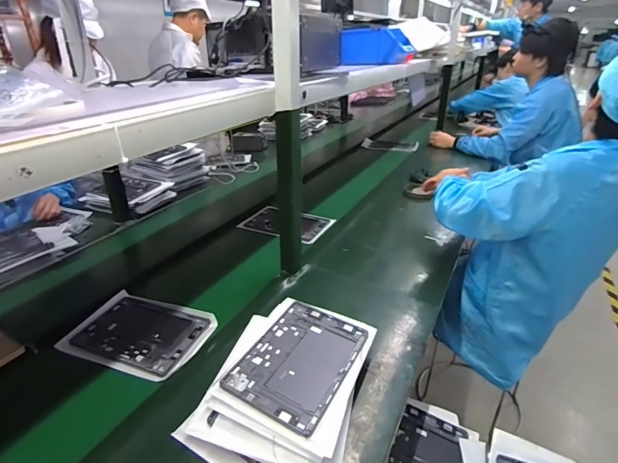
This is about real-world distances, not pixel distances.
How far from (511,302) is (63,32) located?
144.1cm

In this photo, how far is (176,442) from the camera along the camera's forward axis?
0.55m

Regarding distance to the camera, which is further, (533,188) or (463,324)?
(463,324)

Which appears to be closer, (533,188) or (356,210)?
(533,188)

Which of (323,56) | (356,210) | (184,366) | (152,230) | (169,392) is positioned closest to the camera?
(169,392)

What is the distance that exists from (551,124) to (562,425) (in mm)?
1285

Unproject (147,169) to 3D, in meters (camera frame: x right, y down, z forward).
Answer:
(-0.645, -0.246, 1.437)

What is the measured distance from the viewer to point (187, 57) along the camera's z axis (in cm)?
192.1

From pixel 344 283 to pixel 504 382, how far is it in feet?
2.21

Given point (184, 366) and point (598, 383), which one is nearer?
point (184, 366)

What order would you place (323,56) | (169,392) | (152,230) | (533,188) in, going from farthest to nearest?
(323,56) > (152,230) > (533,188) > (169,392)

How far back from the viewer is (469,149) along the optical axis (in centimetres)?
192.4

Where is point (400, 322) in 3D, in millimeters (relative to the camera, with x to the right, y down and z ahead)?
(211, 212, 879)

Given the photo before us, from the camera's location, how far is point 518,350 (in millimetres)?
1137

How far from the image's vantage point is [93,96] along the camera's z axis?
95.1cm

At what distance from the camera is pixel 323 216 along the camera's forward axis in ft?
4.16

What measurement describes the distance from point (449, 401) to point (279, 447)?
115.4 cm

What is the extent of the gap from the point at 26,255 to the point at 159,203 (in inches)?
17.92

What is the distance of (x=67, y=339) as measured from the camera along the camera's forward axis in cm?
73.2

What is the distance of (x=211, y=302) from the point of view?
85.5 centimetres

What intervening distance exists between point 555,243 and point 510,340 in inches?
12.79

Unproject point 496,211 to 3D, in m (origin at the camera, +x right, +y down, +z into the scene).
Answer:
(0.449, -0.048, 0.928)

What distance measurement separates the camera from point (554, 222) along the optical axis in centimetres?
93.5
